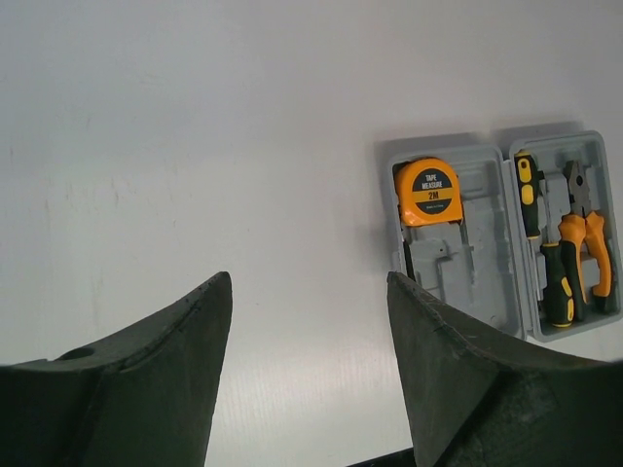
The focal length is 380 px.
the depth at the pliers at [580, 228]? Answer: The camera is 0.377 m from the pliers at [580, 228].
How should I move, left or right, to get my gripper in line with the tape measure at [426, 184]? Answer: The answer is right.
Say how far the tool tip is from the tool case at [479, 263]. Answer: The fingertips are 0.266 m from the tool case at [479, 263].
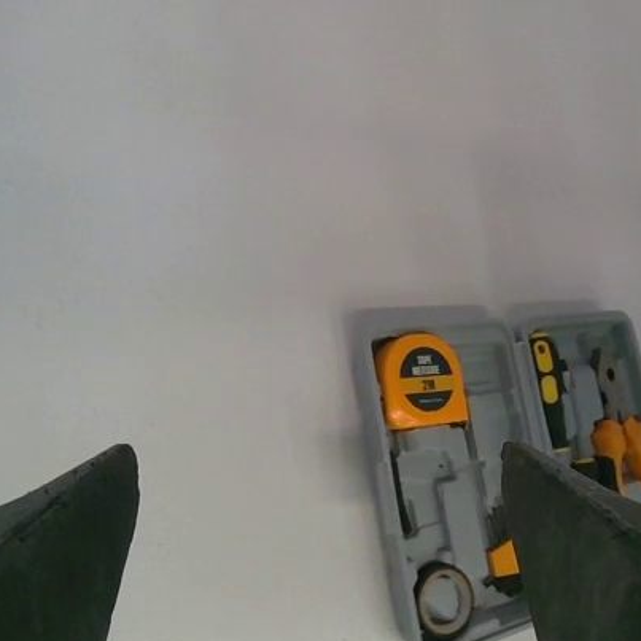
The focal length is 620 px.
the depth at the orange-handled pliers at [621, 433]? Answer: The camera is 0.452 m from the orange-handled pliers at [621, 433].
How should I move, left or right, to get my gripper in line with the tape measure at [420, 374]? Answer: The answer is right.
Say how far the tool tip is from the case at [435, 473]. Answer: The fingertips are 0.254 m from the case at [435, 473].
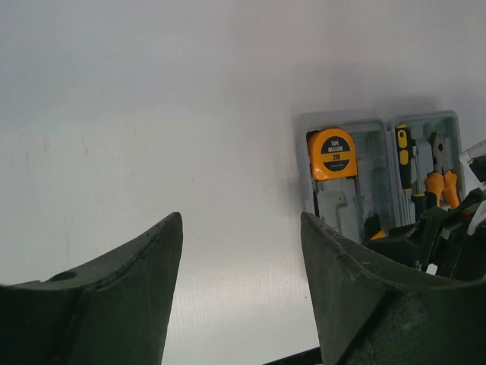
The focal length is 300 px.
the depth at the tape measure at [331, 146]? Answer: The camera is 0.338 m from the tape measure at [331, 146].
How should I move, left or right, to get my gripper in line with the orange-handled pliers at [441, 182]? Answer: The answer is right.
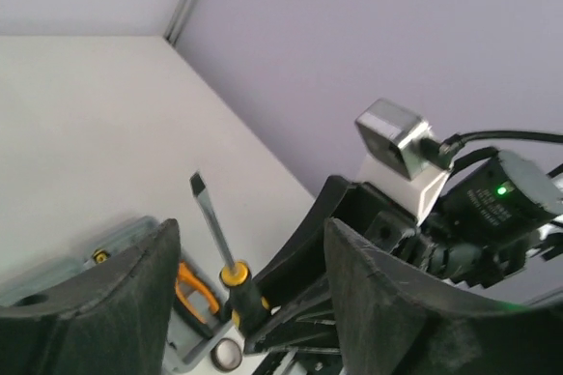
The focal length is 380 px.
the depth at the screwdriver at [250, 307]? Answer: The camera is 0.222 m from the screwdriver at [250, 307].
